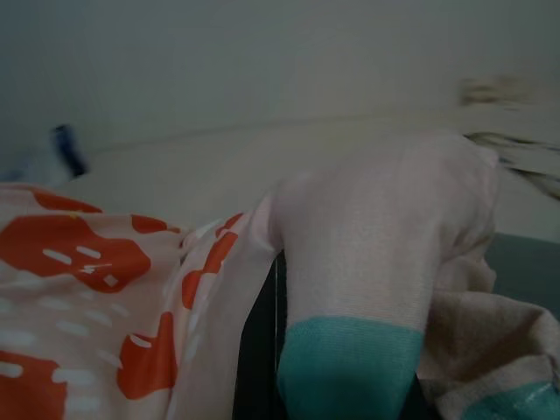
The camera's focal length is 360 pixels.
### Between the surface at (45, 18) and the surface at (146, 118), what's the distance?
approximately 298 millimeters

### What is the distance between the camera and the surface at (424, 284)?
approximately 69 millimeters

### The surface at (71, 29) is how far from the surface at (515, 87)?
approximately 1113 millimeters

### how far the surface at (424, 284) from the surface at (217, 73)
approximately 907 millimeters

